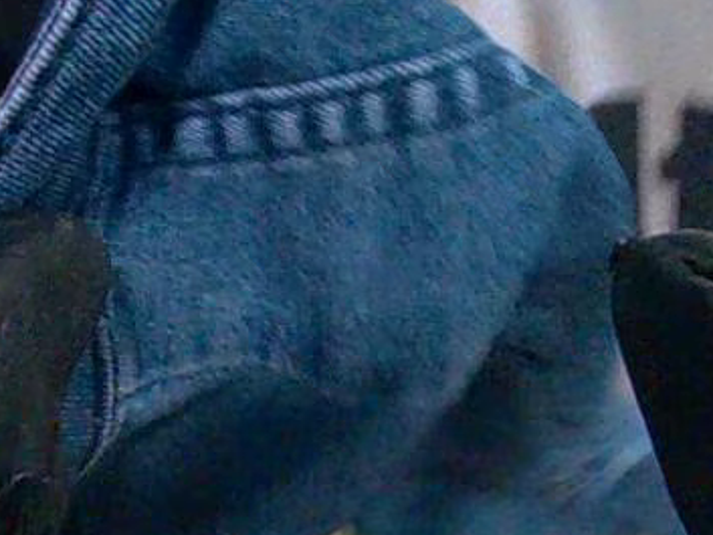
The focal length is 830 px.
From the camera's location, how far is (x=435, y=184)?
134 mm

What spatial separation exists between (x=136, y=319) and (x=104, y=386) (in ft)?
0.036

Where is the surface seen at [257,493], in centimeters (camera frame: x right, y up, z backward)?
(-1.9, -4.2, -15.6)

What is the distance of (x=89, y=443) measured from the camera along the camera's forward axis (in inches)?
4.91

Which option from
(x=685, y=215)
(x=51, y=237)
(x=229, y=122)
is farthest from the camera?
(x=685, y=215)

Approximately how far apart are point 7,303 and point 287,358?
0.224 feet

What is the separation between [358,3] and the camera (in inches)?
4.82

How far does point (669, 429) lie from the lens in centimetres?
9.3

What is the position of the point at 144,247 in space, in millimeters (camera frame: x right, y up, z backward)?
(-32, 3, -124)

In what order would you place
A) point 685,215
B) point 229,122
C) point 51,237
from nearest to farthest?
point 51,237, point 229,122, point 685,215

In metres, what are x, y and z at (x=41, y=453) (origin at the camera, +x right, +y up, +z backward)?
(-0.030, -0.018, -0.079)

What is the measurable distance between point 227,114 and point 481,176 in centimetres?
4.3

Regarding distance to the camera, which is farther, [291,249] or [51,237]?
[291,249]

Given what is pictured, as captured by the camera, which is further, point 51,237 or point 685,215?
point 685,215

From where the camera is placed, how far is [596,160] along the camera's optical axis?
5.70 inches

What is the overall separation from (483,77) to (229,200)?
4.6 centimetres

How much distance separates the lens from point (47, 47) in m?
0.090

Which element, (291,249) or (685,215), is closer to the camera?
(291,249)

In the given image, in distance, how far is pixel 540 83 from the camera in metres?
0.139

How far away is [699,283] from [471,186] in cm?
5.6

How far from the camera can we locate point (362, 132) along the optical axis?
0.129m

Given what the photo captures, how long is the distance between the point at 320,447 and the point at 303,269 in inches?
1.47

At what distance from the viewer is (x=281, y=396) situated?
14.1 cm
